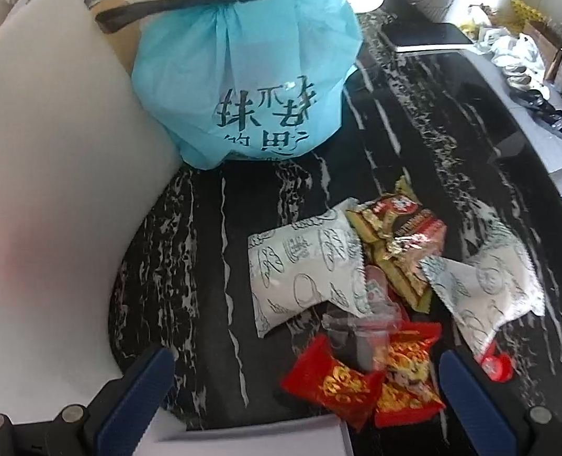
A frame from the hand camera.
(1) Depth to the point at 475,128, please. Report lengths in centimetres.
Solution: 31.3 centimetres
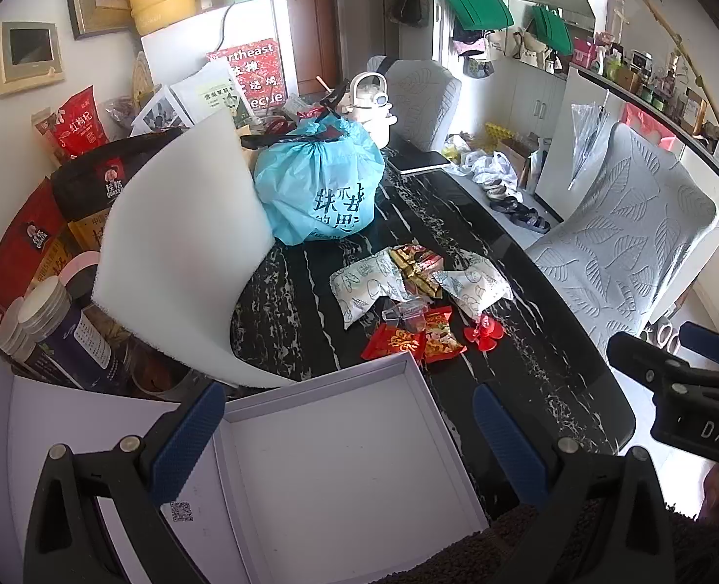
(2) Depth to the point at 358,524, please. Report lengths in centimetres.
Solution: 24.5 centimetres
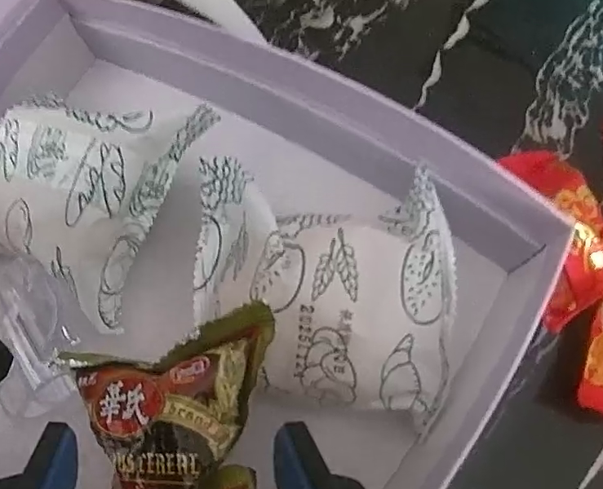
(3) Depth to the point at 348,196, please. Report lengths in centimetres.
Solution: 19.5 centimetres
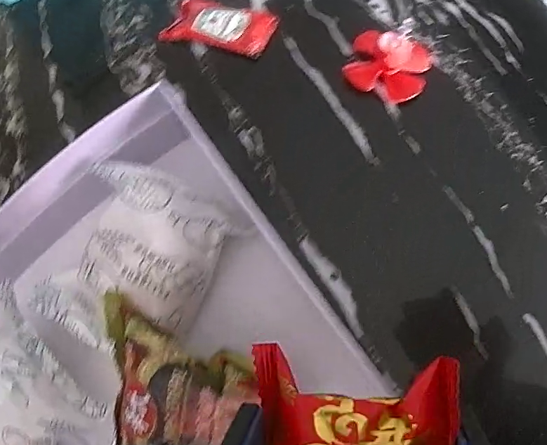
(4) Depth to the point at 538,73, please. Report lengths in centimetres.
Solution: 28.2 centimetres
